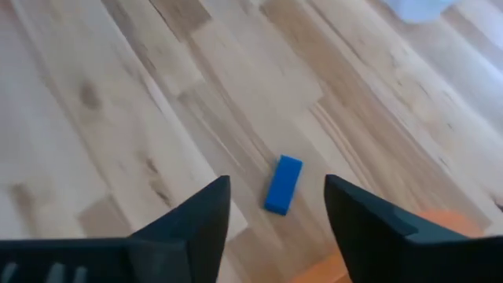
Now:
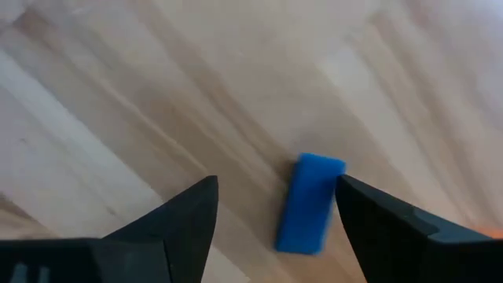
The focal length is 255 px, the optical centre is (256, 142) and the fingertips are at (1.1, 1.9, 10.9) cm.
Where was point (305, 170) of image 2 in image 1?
[282, 163]
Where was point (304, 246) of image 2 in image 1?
[280, 207]
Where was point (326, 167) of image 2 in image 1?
[293, 163]
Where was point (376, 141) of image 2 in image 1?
[320, 153]
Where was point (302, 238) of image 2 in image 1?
[279, 202]
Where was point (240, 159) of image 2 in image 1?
[252, 155]
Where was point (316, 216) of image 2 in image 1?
[287, 189]
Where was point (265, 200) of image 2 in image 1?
[261, 177]
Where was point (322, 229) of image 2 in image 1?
[290, 198]
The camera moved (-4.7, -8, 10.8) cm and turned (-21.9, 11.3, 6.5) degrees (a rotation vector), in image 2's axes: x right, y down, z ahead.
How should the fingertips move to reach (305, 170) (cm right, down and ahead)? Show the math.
Match in image 1: (282, 163)
Lens distortion: small
With the camera's turn undone = (282, 163) rotated by (21.9, -11.3, -6.5) degrees = (228, 63)
Disparity in y = 63 - 170 = -107 px
Pixels from centre = 63 - 142 = -79 px
Depth = (focal length × move down - pixels from centre × move ahead) / disparity = (255 × (-8) - (-79) × 10.8) / (-107) = (-2040 - (-853.2)) / (-107) = -1186.8 / (-107) = 11.1 cm
Right of the camera = (x - centre x) × depth / focal length = (305 - 256) × 11.1 / 255 = 2.1 cm
Down from the camera = (y - centre y) × depth / focal length = (170 - 142) × 11.1 / 255 = 1.2 cm
From the fingertips = (right, down, depth) - fingertips = (2.1, 1.2, 11.1) - (1.1, 1.9, 10.9) = (1.0, -0.7, 0.2) cm
Between the fingers? yes
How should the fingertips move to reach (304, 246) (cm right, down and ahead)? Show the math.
Match in image 1: (280, 207)
Lens distortion: small
With the camera's turn undone = (280, 207) rotated by (21.9, -11.3, -6.5) degrees = (231, 108)
Disparity in y = 108 - 246 = -138 px
Pixels from centre = 108 - 142 = -34 px
Depth = (focal length × move down - pixels from centre × move ahead) / disparity = (255 × (-8) - (-34) × 10.8) / (-138) = (-2040 - (-367.2)) / (-138) = -1672.8 / (-138) = 12.1 cm
Right of the camera = (x - centre x) × depth / focal length = (304 - 256) × 12.1 / 255 = 2.3 cm
Down from the camera = (y - centre y) × depth / focal length = (246 - 142) × 12.1 / 255 = 4.9 cm
From the fingertips = (right, down, depth) - fingertips = (2.3, 4.9, 12.1) - (1.1, 1.9, 10.9) = (1.2, 3.0, 1.2) cm
Between the fingers? no
